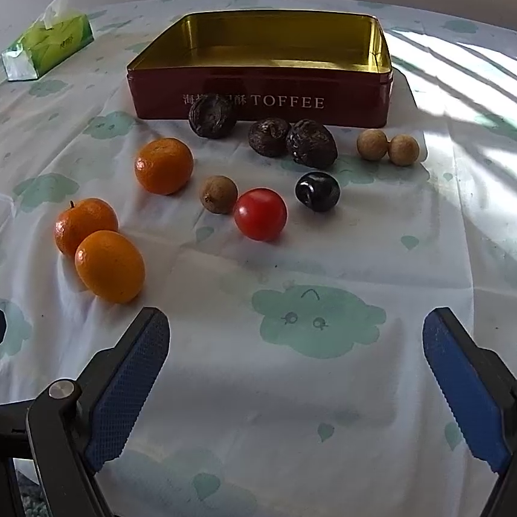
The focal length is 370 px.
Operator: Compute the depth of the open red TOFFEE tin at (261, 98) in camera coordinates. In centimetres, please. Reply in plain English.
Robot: The depth of the open red TOFFEE tin at (261, 98) is 29.6 cm.
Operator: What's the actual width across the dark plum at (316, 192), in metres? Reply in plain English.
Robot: Edge to edge, the dark plum at (316, 192) spans 0.028 m.
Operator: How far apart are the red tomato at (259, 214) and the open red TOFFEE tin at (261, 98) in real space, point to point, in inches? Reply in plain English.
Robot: The open red TOFFEE tin at (261, 98) lies at a distance from the red tomato at (259, 214) of about 5.2 in.
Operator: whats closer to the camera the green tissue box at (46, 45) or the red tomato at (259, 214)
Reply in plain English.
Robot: Between the red tomato at (259, 214) and the green tissue box at (46, 45), the nearer to the camera turns out to be the red tomato.
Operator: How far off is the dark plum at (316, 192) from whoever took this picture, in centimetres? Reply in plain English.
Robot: The dark plum at (316, 192) appears at a camera distance of 22.7 cm.
